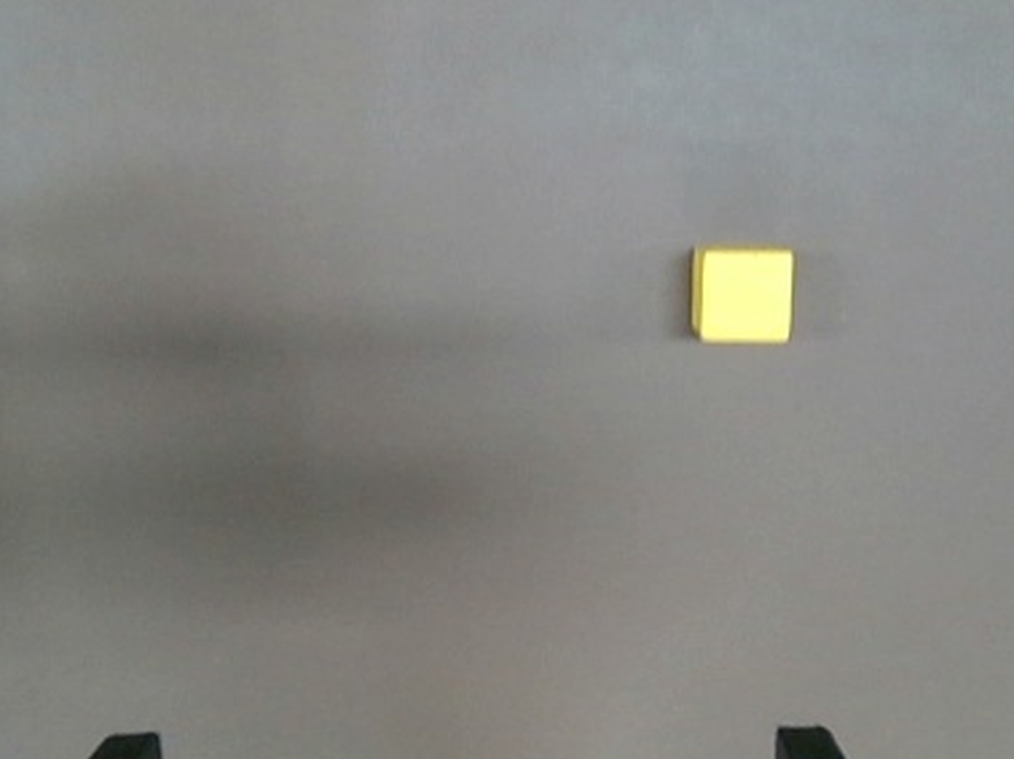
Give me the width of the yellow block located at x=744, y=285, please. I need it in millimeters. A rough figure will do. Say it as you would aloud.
fifty-five millimetres

